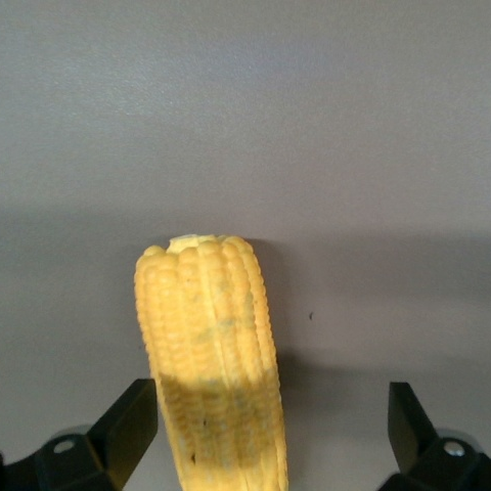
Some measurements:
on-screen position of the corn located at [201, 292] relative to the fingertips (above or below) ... above
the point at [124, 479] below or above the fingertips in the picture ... below
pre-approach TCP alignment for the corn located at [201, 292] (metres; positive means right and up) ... (-0.03, +0.05)
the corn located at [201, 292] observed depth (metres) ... 0.14
